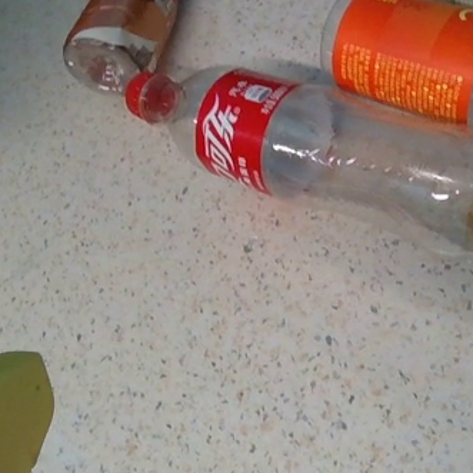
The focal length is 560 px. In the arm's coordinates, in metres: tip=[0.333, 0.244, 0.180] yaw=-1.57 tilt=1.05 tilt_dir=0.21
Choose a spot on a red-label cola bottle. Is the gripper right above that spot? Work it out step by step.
Red-label cola bottle: pixel (343, 159)
Going straight down, the gripper lands at: (464, 457)
Gap right in the image ≈ -0.034 m
Gap up in the image ≈ 0.128 m
Image right, in the arm's axes = (cos(yaw), sin(yaw)) = (cos(-1.57), sin(-1.57)) = (0.001, -1.000)
Image up, in the arm's axes = (-sin(yaw), cos(yaw)) = (1.000, 0.001)
Move = gap right × image right + gap up × image up = -0.034 × (0.001, -1.000) + 0.128 × (1.000, 0.001) = (0.128, 0.034) m
New position = tip + move = (0.333, 0.244) + (0.128, 0.034) = (0.461, 0.278) m
Distance to move = √(0.128² + 0.034²) = 0.132 m
Lined up (within 0.02 m)? 0.132 ≥ 0.02, so no
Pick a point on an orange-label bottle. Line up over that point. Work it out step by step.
Orange-label bottle: pixel (467, 79)
Going straight down, the gripper lands at: (464, 457)
Gap right in the image ≈ 0.031 m
Gap up in the image ≈ 0.146 m
Image right, in the arm's axes = (cos(yaw), sin(yaw)) = (cos(-1.57), sin(-1.57)) = (0.001, -1.000)
Image up, in the arm's axes = (-sin(yaw), cos(yaw)) = (1.000, 0.001)
Move = gap right × image right + gap up × image up = 0.031 × (0.001, -1.000) + 0.146 × (1.000, 0.001) = (0.146, -0.031) m
New position = tip + move = (0.333, 0.244) + (0.146, -0.031) = (0.479, 0.213) m
Distance to move = √(0.146² + (-0.031)²) = 0.149 m
Lined up before moving (within 0.02 m)? 0.149 ≥ 0.02, so no
